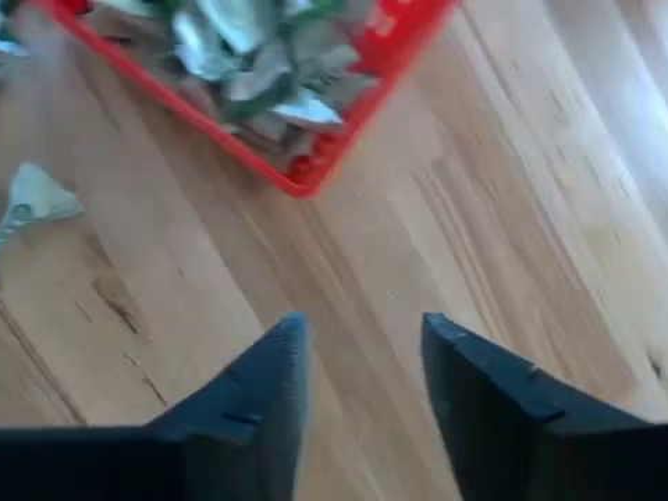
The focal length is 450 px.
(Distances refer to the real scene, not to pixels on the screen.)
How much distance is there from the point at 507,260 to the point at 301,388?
0.615 ft

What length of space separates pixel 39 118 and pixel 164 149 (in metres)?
0.058

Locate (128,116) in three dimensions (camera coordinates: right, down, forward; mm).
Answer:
(-99, -64, 215)

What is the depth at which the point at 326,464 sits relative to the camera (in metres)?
0.225

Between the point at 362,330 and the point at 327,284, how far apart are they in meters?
0.029

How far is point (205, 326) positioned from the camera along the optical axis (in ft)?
0.713

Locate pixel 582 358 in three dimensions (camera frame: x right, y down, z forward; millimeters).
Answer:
(138, 60, 253)

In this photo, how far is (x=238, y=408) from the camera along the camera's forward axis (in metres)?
0.062

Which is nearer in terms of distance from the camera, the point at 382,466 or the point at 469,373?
the point at 469,373

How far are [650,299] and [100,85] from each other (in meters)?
0.317

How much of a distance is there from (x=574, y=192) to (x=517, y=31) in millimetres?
97

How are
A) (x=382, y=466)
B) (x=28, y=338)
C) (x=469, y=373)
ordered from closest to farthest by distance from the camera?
(x=469, y=373), (x=28, y=338), (x=382, y=466)

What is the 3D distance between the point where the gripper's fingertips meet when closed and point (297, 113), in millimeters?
108

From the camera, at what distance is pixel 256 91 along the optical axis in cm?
19.5

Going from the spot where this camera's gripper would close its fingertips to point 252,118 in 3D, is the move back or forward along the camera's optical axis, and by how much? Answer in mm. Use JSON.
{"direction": "forward", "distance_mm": 85}

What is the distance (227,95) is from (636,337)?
0.840 feet

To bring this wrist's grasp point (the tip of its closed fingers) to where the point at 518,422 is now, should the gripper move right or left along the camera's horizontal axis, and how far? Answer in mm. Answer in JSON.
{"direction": "right", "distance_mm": 17}

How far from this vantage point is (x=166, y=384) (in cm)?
21.3

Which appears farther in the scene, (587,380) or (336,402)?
(587,380)

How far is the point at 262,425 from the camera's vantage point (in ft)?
0.198

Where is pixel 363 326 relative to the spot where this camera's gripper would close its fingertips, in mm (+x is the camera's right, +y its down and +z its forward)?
(7, 20, 122)

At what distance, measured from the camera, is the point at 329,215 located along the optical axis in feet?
0.757

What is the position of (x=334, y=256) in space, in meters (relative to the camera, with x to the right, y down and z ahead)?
(0.000, 0.003, 0.230)

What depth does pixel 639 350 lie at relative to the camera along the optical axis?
26.0cm

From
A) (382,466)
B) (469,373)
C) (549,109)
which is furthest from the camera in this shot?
(549,109)

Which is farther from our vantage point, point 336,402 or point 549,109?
point 549,109

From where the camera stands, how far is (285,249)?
226 millimetres
